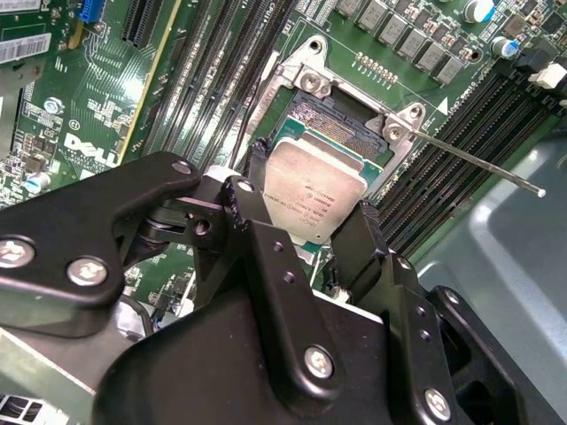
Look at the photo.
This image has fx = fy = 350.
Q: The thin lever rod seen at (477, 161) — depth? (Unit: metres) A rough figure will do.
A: about 0.12 metres
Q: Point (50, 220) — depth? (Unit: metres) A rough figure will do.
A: about 0.07 metres
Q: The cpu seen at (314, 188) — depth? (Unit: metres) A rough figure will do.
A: about 0.15 metres
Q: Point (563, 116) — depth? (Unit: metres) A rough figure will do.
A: about 0.15 metres
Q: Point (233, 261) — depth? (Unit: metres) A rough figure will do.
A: about 0.09 metres
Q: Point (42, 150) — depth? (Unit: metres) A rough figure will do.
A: about 0.18 metres
